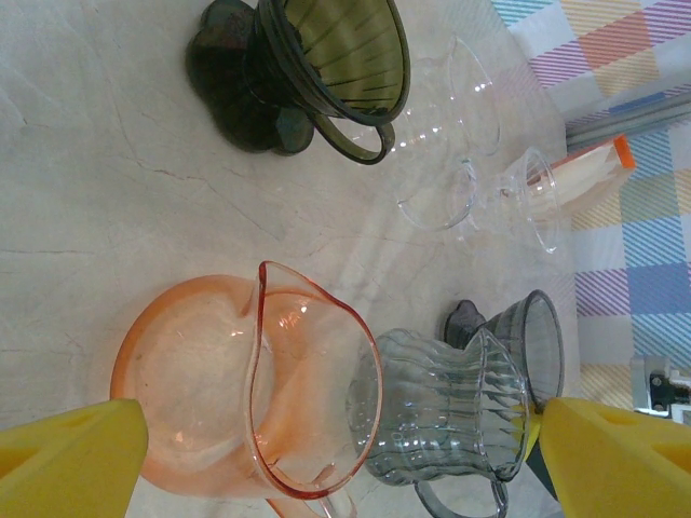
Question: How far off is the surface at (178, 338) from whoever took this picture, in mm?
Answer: 211 millimeters

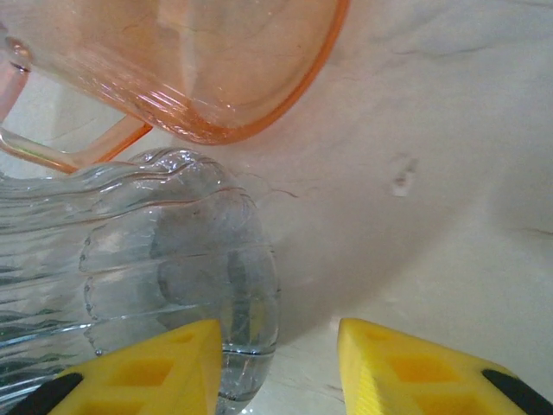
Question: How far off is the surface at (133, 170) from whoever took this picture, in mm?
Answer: 160 millimeters

